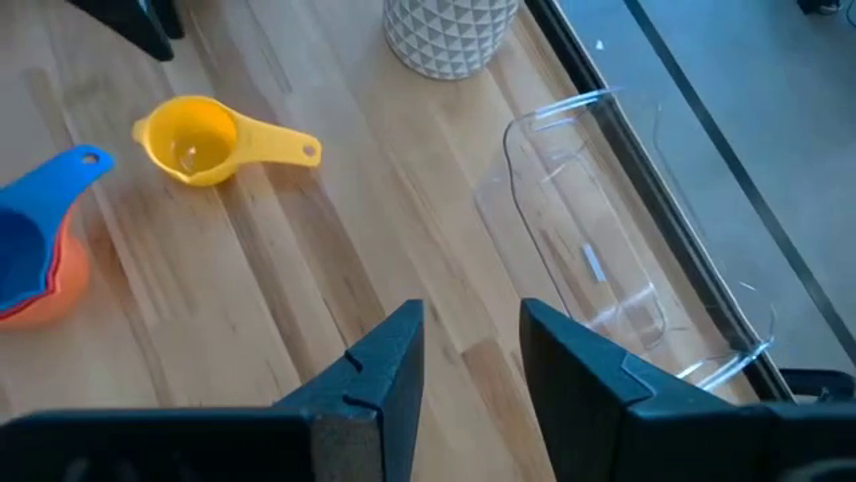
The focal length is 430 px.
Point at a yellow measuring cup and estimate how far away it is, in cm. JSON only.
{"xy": [201, 139], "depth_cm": 38.7}
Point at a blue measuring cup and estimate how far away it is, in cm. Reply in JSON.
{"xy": [36, 200], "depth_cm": 29.1}
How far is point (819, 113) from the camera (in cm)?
192.8
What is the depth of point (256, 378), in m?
0.349
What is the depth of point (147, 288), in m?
0.347
